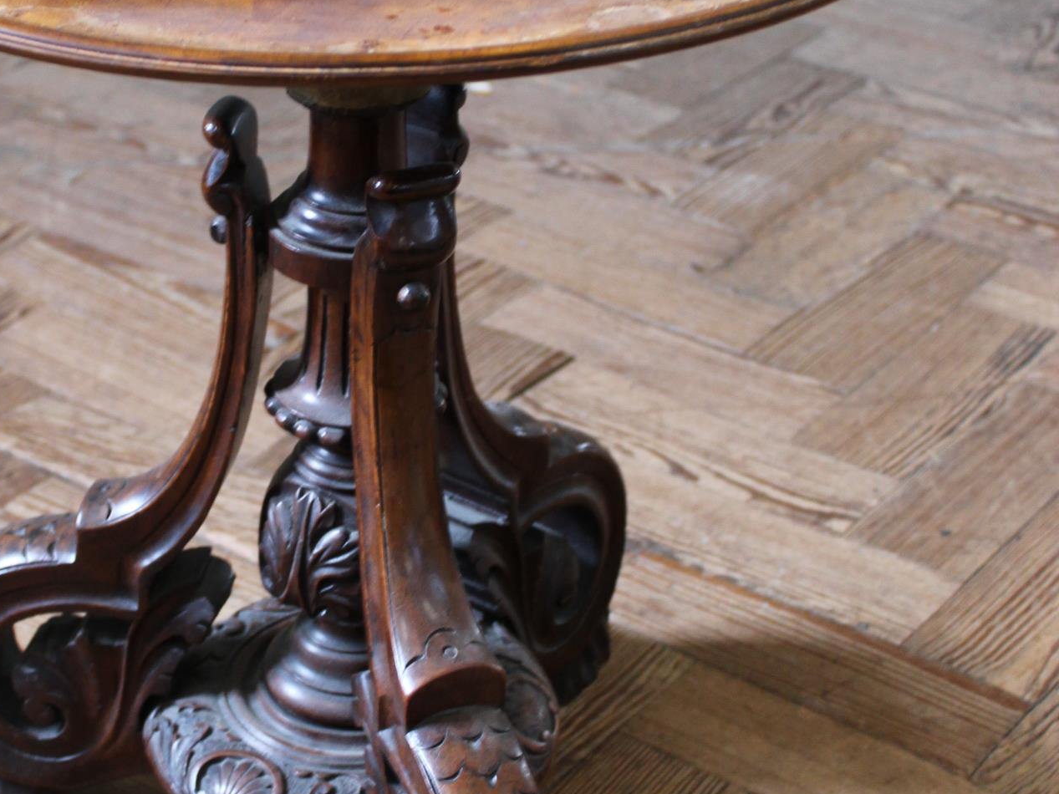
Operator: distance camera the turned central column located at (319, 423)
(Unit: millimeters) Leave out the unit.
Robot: 1880
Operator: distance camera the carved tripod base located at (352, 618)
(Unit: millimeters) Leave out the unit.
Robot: 1941
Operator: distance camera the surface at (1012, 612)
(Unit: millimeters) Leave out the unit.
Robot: 2169
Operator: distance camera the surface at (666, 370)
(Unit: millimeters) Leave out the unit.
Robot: 2463
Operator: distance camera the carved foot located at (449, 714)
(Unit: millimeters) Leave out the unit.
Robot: 1784
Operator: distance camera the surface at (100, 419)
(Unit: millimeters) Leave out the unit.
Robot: 2388
